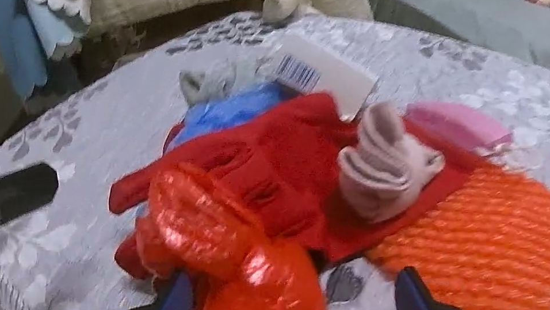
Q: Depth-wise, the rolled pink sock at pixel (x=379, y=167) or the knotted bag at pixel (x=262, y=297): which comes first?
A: the knotted bag
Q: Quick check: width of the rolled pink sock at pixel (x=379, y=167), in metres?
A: approx. 0.041 m
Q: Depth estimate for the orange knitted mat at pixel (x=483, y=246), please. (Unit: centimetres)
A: approx. 14.5 cm
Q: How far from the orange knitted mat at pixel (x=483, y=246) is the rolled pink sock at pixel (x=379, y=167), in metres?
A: approx. 0.063 m
